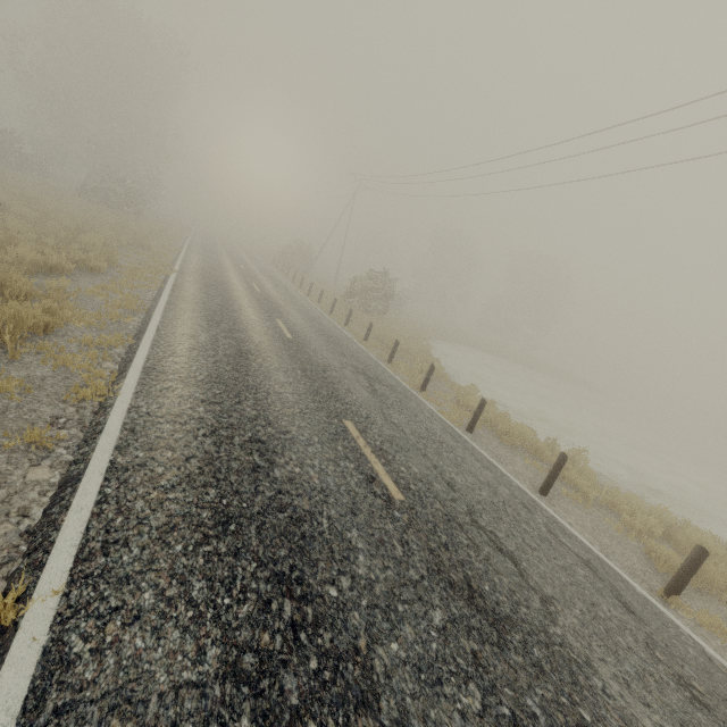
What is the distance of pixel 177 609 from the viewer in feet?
9.01

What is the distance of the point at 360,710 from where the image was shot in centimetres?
252

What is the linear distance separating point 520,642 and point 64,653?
3762 mm

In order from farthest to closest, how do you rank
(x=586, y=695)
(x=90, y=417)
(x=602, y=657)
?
(x=90, y=417) → (x=602, y=657) → (x=586, y=695)

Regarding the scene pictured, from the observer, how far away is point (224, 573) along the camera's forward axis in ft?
10.3

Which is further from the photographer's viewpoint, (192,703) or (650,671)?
(650,671)

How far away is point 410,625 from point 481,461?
198 inches

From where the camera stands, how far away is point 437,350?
26.2m

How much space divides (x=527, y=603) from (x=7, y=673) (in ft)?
14.8

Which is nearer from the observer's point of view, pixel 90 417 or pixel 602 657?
pixel 602 657

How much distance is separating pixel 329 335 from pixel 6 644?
12.4 m

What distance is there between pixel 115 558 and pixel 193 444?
1.81m

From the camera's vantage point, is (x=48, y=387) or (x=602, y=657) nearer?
(x=602, y=657)

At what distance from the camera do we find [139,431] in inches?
181

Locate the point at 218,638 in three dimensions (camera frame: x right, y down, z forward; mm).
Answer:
(-1055, 2007, 2648)

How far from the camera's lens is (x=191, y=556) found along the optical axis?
3199 mm

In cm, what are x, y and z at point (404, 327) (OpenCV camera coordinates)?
(322, -278, 2823)

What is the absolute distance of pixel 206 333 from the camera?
29.5 feet

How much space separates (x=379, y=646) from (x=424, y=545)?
1.51 m

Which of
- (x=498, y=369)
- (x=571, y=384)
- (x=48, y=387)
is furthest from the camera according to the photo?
(x=571, y=384)

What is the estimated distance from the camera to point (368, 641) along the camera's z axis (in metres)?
3.00
